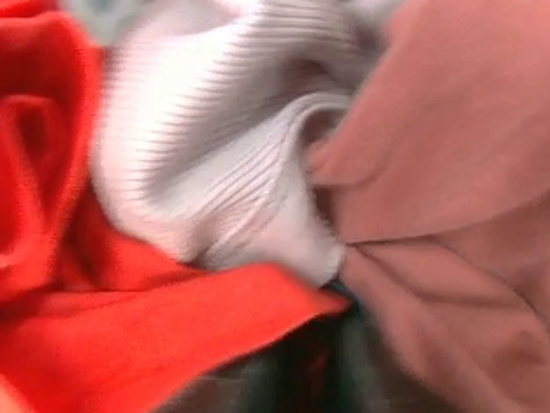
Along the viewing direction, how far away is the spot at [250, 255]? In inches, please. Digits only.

4.8

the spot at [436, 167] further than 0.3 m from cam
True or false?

False.

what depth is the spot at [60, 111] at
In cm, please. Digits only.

11.6

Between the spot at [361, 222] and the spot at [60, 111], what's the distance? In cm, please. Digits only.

5.4

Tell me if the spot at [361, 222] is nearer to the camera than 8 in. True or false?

True.

